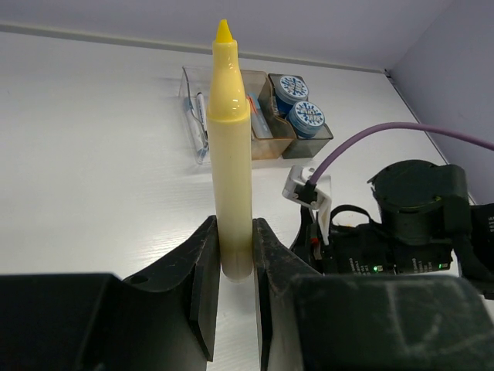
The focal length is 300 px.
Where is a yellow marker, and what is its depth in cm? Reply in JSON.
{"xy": [228, 108], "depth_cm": 8.8}
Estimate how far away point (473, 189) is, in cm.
77.0
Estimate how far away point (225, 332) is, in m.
0.363
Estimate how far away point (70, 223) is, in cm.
37.0
